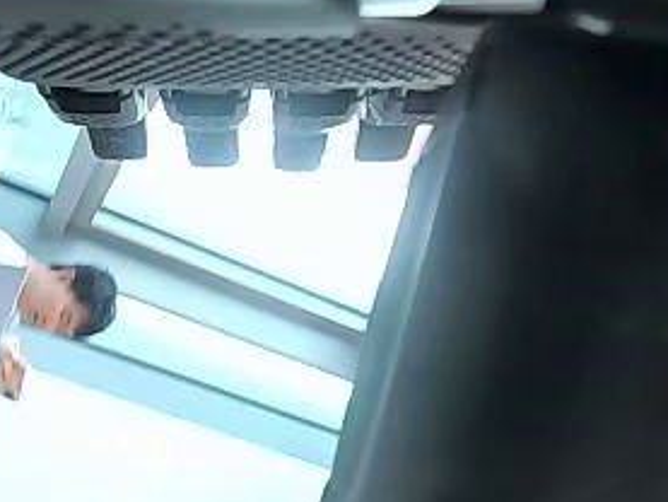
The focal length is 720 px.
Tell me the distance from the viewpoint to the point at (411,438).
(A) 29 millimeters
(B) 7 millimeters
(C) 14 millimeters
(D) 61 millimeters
D

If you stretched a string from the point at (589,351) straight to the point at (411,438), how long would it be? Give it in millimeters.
16 millimeters

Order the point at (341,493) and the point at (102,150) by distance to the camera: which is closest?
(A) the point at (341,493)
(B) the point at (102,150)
A

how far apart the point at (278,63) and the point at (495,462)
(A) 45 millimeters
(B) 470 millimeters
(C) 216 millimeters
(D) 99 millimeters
A

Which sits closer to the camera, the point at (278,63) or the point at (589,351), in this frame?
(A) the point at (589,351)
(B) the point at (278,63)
A

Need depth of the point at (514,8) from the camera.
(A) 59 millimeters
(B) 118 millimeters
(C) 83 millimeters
A

